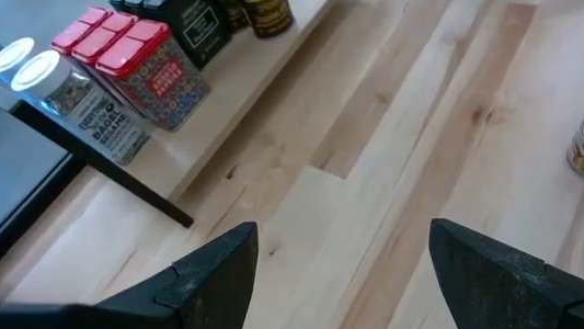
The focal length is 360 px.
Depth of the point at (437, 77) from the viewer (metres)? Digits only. 0.352
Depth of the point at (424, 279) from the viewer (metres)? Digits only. 0.254
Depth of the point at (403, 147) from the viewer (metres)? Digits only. 0.320
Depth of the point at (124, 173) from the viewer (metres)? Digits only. 0.271
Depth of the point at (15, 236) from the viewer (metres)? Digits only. 0.419
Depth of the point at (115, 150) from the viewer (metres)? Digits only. 0.342
